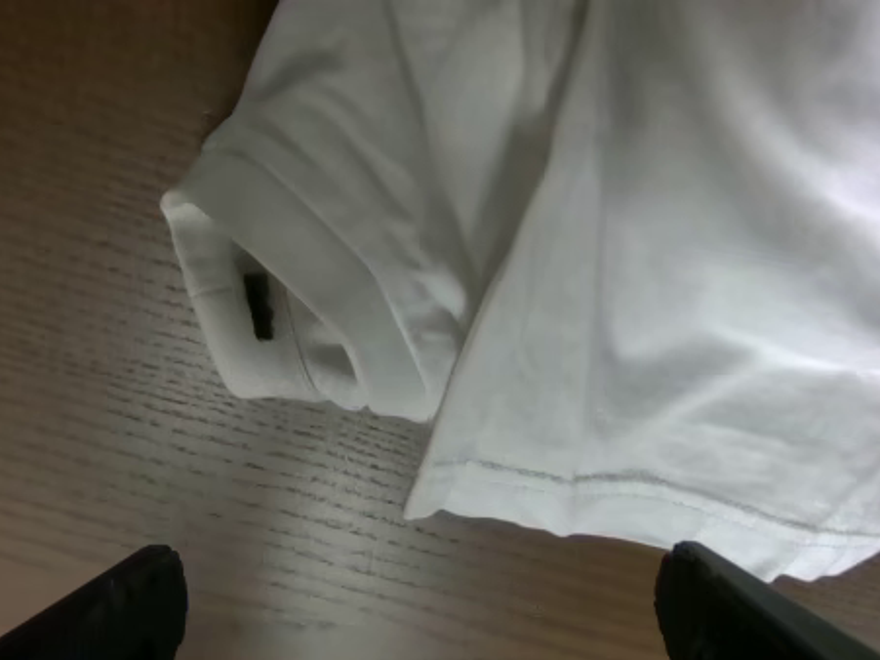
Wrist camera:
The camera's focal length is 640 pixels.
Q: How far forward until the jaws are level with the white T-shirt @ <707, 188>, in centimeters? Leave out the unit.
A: 9.0
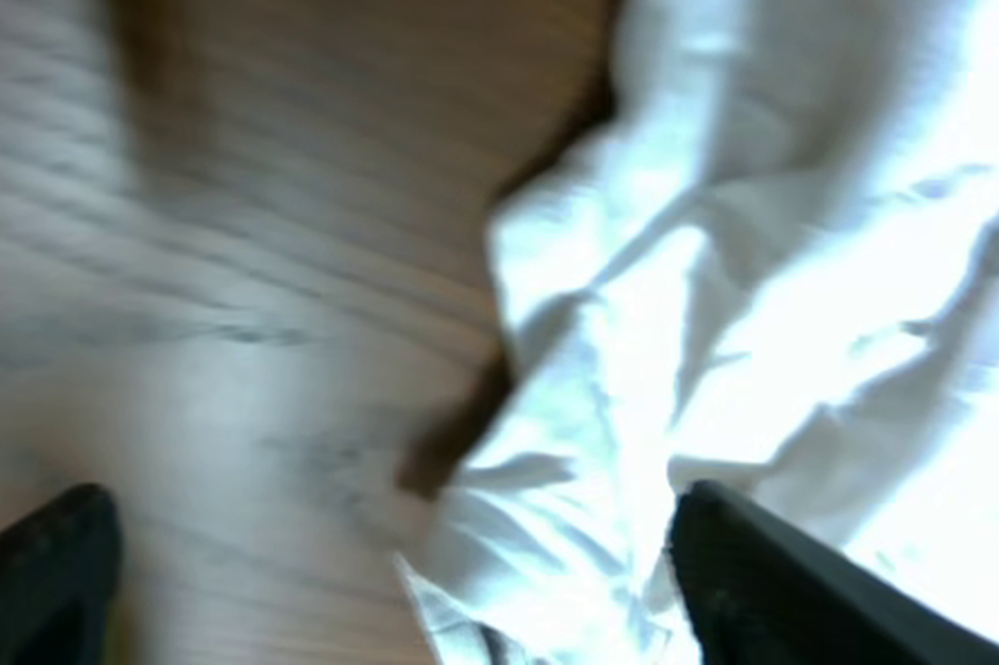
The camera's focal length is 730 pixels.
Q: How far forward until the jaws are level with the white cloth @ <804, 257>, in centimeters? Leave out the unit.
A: 4.9
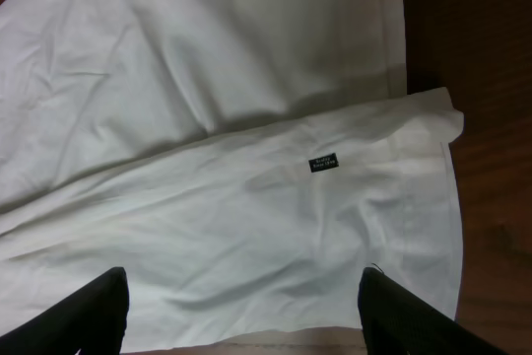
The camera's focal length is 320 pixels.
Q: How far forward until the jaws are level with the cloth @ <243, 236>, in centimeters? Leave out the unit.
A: 11.9
